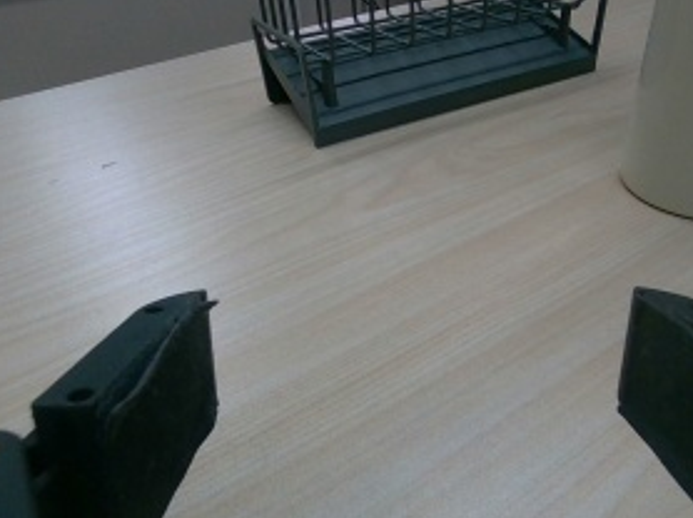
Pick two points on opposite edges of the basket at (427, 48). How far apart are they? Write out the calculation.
Actual size ≈ 25.5 cm
Edges: (262, 63), (594, 63)
Size in pixels = 594 - 262 = 332 px
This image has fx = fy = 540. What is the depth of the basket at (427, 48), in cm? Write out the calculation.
Depth = focal length * actual size / size in pixels = 540 * 25.5 / 332 = 41.5 cm
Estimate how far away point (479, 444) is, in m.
0.173
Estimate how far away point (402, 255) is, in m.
0.255
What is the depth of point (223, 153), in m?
0.353
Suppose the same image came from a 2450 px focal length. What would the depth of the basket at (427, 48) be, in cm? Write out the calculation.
Depth = focal length * actual size / size in pixels = 2450 * 25.5 / 332 = 188.2 cm
